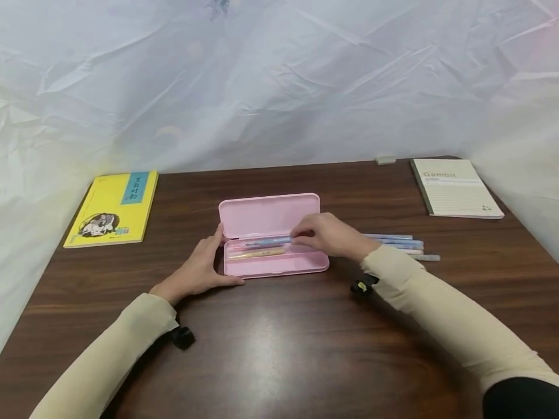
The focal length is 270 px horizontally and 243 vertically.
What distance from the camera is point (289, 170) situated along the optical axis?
2.365 feet

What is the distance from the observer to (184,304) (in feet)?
1.567

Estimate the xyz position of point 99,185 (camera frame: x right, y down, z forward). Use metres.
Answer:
(-0.466, -0.069, 0.664)

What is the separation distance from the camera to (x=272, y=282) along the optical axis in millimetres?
510

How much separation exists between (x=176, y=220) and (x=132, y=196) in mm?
146

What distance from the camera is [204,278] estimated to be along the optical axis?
0.460 metres

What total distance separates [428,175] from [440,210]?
125 mm

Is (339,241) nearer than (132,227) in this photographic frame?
Yes

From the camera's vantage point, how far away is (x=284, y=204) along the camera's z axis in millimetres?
542

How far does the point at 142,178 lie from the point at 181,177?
0.101 metres

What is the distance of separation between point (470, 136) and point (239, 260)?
0.627 meters

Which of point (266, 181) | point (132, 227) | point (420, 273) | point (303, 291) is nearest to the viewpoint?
point (420, 273)

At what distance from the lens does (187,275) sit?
45.3 centimetres

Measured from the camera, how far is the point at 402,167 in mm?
727

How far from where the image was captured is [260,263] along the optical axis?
533 mm

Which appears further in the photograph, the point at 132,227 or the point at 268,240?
the point at 132,227

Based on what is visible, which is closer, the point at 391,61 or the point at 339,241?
the point at 339,241

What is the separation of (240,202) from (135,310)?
272 mm

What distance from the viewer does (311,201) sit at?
0.548m

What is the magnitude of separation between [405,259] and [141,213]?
545mm

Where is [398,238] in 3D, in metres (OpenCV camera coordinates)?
(0.240, 0.066, 0.567)

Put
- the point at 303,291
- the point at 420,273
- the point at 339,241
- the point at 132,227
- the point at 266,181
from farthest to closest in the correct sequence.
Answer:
the point at 266,181
the point at 132,227
the point at 303,291
the point at 339,241
the point at 420,273

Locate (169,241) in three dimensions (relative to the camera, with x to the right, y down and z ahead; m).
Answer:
(-0.242, 0.079, 0.575)
